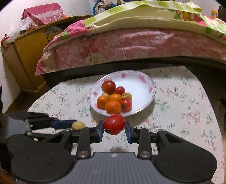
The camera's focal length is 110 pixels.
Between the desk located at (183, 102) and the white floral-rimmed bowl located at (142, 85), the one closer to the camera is the desk.
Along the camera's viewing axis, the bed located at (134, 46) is 30.6 centimeters out.
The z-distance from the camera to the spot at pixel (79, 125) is 18.3 centimeters.
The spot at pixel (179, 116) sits 21.3 centimeters from the camera.
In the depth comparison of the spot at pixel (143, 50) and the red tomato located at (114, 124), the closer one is the red tomato located at (114, 124).
